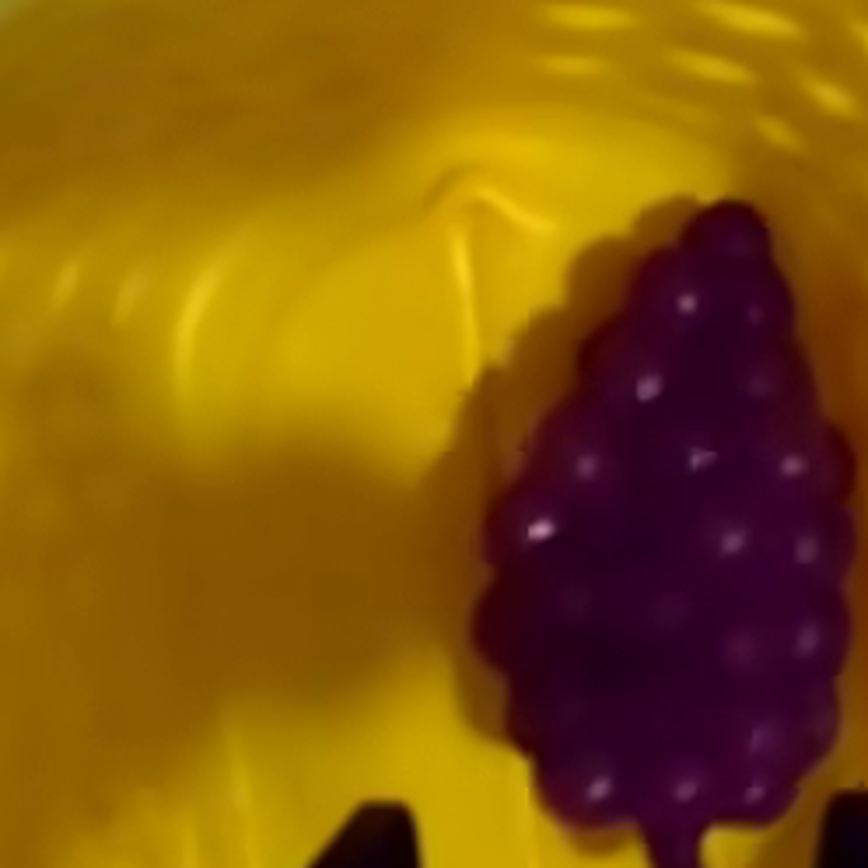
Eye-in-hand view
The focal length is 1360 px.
Estimate the distance that separates the basket at pixel (75, 453) and the grapes at pixel (680, 537). I need it in cm. Answer in a sentence.
Answer: A straight line from the basket at pixel (75, 453) to the grapes at pixel (680, 537) would be 11.6 centimeters long.
Not the length, the width: how wide is the grapes at pixel (680, 537)? I need it in cm. Answer in a sentence.
Answer: The real-world width of the grapes at pixel (680, 537) is close to 6.8 centimeters.
Need depth of the basket at pixel (75, 453) from the camera. I need it in cm. Answer in a sentence.
Answer: The basket at pixel (75, 453) lies at roughly 24.7 centimeters from the camera.
wondering how long the grapes at pixel (680, 537) is
I need it in cm. Answer in a sentence.
Answer: The estimate for the length of the grapes at pixel (680, 537) is 12.1 centimeters.
